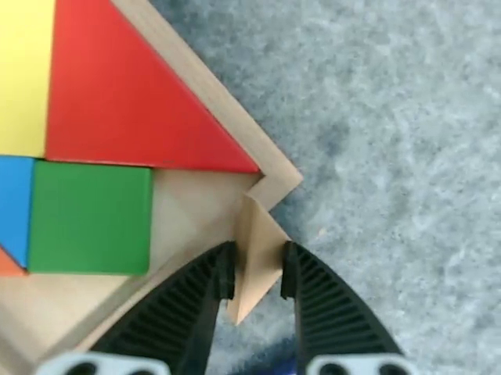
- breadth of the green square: 3.5 cm
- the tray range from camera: 11.9 cm
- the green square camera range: 11.2 cm
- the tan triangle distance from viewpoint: 11.3 cm
